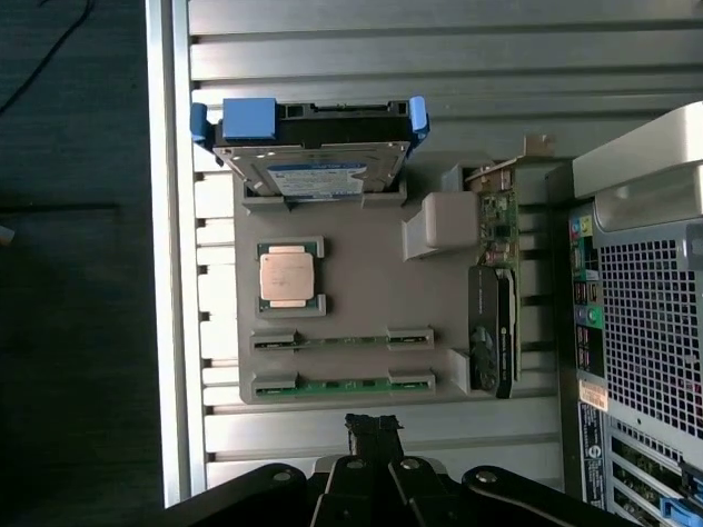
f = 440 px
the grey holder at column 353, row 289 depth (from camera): 0.365 meters
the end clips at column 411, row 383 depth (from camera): 0.348 meters
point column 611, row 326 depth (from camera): 0.312 meters
